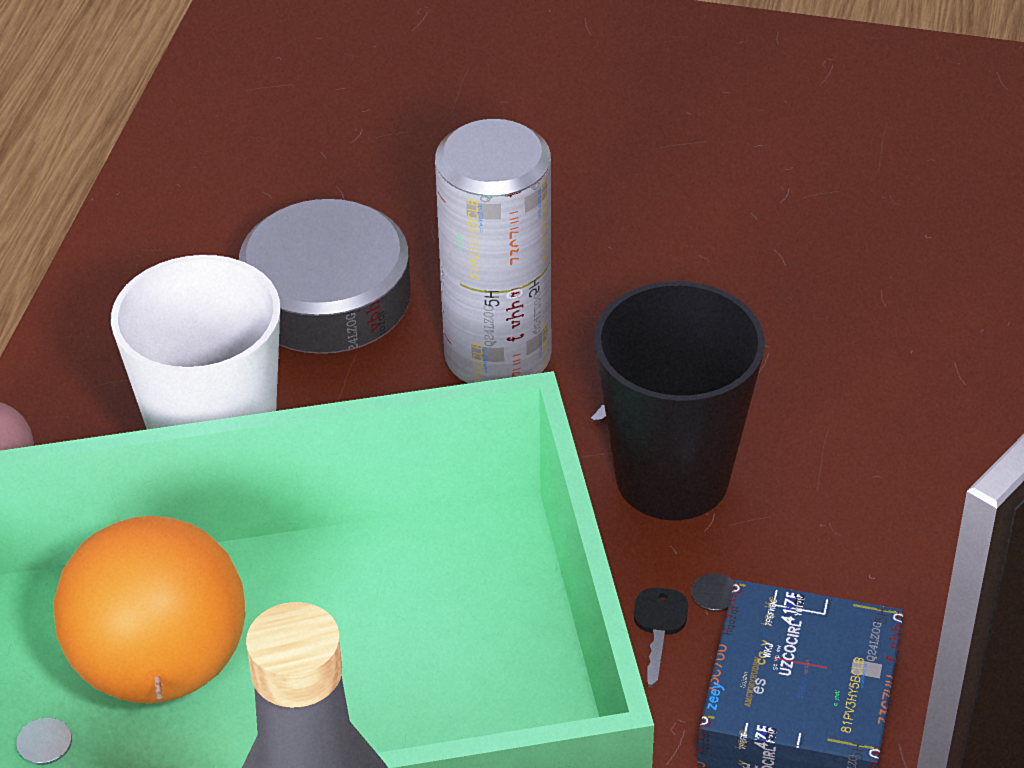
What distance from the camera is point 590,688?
104.8 cm

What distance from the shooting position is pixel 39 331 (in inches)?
47.80

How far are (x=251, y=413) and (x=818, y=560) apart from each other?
26.7 centimetres

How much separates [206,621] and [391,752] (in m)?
0.112

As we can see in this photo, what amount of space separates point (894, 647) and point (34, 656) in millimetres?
377

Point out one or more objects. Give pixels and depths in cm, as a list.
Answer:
- can [495, 250]: 110.9 cm

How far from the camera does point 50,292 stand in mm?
1234

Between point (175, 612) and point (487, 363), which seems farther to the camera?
point (487, 363)

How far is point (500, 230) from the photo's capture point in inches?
43.34

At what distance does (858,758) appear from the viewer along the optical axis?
0.991 m

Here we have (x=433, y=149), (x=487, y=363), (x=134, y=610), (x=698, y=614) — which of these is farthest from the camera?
(x=433, y=149)

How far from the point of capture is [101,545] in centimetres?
100.8

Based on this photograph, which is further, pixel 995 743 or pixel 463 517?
pixel 463 517

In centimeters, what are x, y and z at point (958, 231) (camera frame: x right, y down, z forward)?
(23.3, -8.0, 125.8)

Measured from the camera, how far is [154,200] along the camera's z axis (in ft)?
4.211

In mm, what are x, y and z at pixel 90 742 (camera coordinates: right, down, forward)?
(-181, 154, 1032)

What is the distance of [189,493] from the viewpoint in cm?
108.4

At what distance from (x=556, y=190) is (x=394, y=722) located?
359mm
